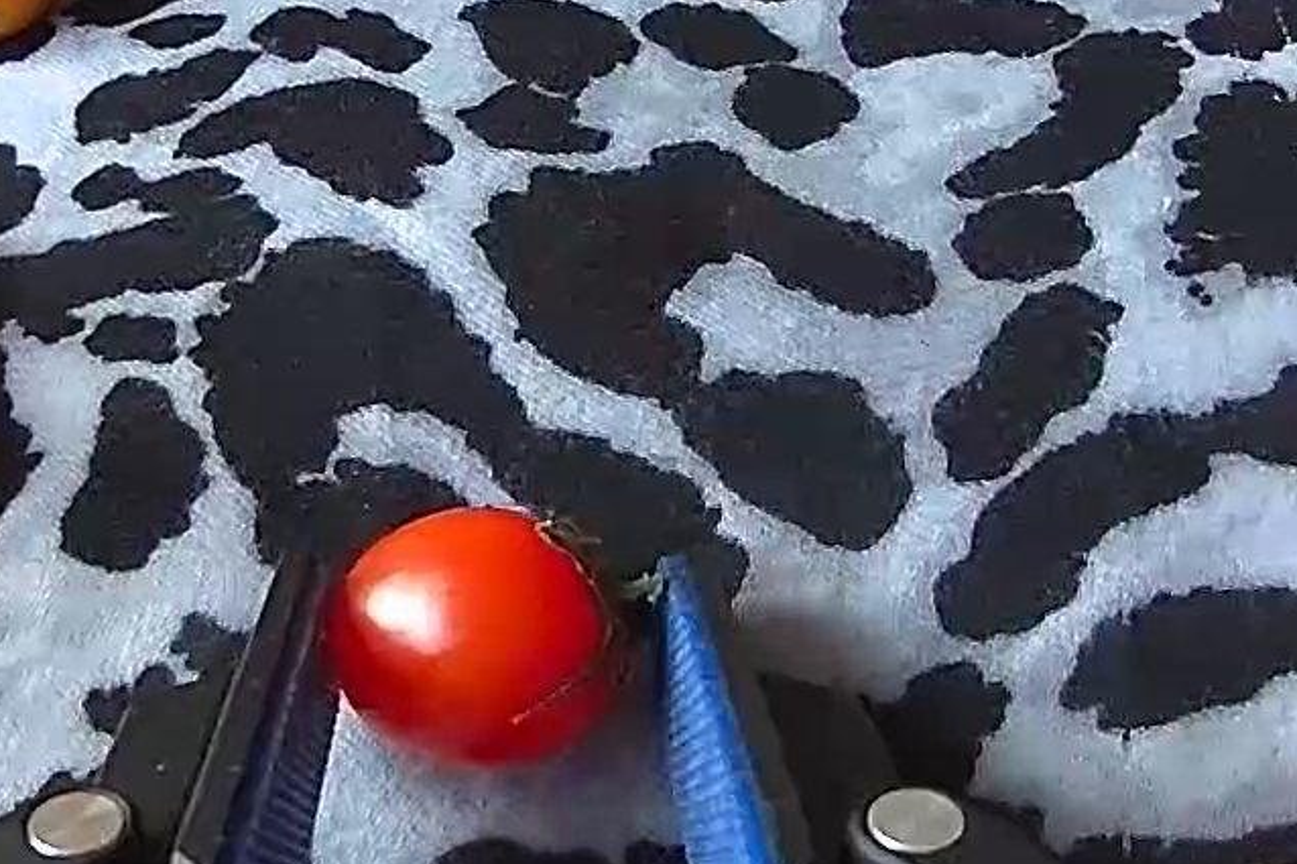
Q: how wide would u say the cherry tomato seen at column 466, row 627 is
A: 26 millimetres
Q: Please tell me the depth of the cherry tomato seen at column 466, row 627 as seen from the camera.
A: 109 millimetres
